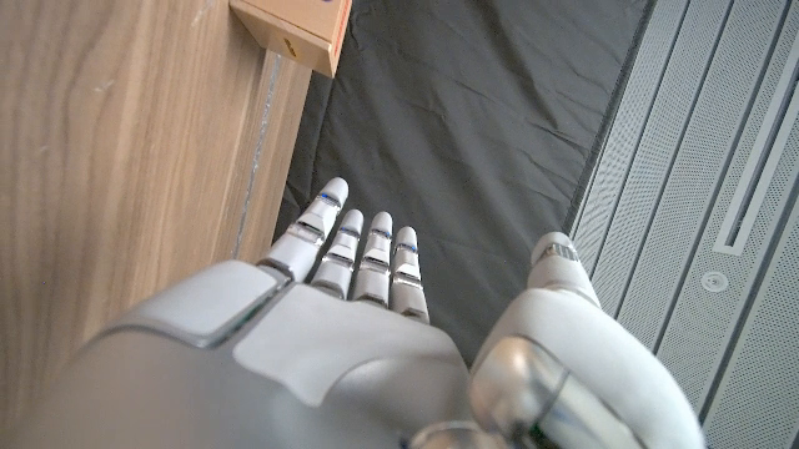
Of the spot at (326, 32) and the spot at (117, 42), the spot at (117, 42) is lower.
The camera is 136 mm above the table.
